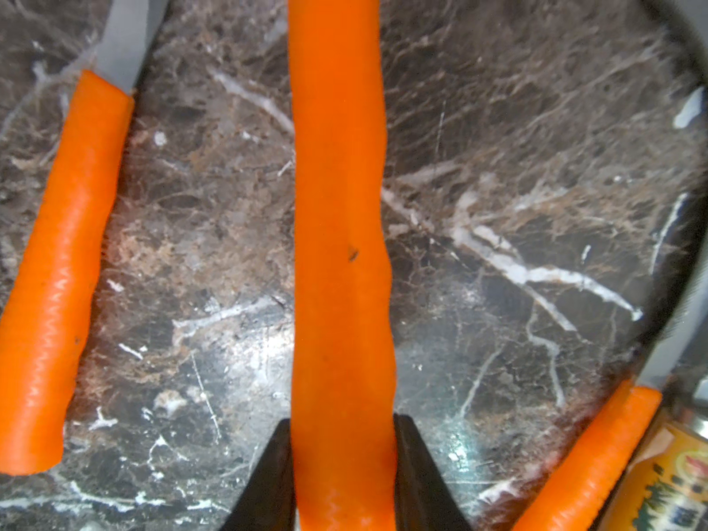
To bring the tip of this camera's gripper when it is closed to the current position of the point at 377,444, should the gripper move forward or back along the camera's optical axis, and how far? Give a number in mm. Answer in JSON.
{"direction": "back", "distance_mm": 22}

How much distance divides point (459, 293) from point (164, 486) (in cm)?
16.6

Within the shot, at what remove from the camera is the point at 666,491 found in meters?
0.12

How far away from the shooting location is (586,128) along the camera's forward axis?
97mm

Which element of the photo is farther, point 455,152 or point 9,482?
point 9,482

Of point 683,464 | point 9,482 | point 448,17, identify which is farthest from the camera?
point 9,482

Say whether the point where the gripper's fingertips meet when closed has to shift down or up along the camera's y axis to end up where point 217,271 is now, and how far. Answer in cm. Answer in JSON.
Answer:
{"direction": "up", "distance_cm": 4.8}

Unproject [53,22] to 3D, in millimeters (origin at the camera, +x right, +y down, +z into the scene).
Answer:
(-92, -69, 87)

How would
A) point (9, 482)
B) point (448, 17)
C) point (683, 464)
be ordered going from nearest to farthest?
point (448, 17)
point (683, 464)
point (9, 482)

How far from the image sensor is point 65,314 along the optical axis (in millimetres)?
101

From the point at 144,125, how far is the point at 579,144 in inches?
5.64

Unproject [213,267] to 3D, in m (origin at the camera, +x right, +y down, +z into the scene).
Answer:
(-0.054, 0.001, 0.111)

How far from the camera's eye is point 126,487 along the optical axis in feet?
0.48

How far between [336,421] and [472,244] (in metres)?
0.07

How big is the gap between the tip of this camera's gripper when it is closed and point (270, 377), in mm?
46

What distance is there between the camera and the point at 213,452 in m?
0.14

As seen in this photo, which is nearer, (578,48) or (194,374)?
(578,48)

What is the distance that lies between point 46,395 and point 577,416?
0.21 meters

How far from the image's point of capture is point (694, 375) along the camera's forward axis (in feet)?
0.41

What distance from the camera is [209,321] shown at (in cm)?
11.8

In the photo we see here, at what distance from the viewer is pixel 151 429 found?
0.441ft

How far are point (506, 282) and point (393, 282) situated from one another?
4.2 centimetres

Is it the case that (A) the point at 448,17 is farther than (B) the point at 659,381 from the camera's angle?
No

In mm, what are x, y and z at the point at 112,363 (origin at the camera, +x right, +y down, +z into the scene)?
(-103, 39, 123)

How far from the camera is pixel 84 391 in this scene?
0.13 metres

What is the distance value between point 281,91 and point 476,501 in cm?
18.9

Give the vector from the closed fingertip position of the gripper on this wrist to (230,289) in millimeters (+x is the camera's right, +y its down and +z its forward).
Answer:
(-46, -42, 18)
